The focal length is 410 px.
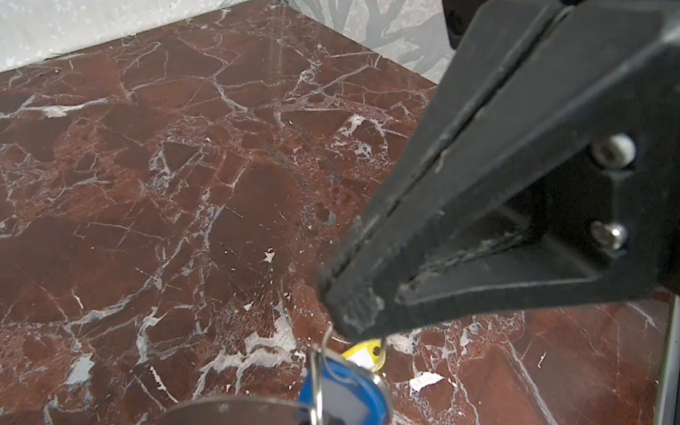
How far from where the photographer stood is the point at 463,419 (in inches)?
11.90

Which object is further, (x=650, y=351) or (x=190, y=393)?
(x=650, y=351)

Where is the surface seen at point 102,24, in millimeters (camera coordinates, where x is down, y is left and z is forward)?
(-248, 337, 569)

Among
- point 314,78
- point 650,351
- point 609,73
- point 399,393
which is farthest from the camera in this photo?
point 314,78

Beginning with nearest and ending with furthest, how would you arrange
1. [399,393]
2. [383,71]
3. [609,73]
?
[609,73], [399,393], [383,71]

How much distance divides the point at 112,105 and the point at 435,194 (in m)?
0.483

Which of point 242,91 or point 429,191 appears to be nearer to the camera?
point 429,191

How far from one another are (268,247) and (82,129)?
0.244 m

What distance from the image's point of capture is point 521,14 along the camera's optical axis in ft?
0.299

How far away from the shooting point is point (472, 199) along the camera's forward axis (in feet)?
0.267

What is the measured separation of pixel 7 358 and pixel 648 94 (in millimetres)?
357

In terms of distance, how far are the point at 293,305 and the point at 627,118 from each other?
0.288 metres

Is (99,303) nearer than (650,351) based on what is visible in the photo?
Yes

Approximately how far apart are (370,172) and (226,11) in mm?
402

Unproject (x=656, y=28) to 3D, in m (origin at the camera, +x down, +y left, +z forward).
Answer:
(-0.028, -0.052, 0.070)

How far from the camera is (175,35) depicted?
58.9cm

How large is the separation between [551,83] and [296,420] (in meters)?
0.223

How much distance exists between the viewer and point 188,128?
1.506 ft

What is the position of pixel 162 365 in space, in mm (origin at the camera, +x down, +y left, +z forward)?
(100, 125, 287)

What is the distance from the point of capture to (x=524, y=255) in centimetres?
10.6

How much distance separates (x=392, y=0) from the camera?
69.6 centimetres

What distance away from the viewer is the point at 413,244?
0.277 feet

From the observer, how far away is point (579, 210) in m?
0.097
